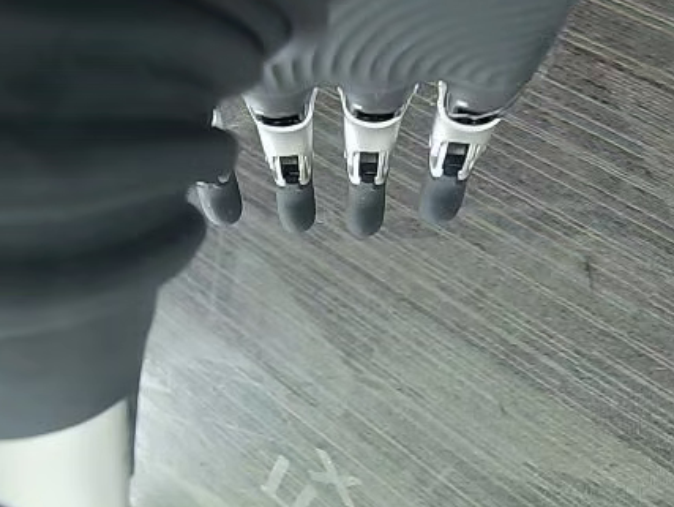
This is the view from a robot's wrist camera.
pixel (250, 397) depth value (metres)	1.565
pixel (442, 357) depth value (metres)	1.002
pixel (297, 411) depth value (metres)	1.437
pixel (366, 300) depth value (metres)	1.044
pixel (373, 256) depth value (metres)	0.975
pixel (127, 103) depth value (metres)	0.052
